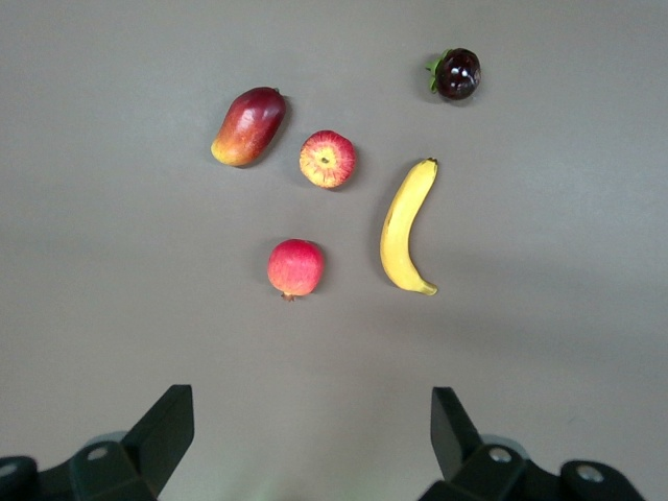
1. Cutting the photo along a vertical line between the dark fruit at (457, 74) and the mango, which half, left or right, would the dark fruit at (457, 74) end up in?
Right.
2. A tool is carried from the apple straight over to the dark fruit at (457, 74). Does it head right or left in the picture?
Right.
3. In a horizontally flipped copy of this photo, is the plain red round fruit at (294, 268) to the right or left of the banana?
Right.
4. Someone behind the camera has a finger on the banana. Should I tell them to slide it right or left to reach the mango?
Left.
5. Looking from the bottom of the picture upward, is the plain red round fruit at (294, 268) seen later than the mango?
No.
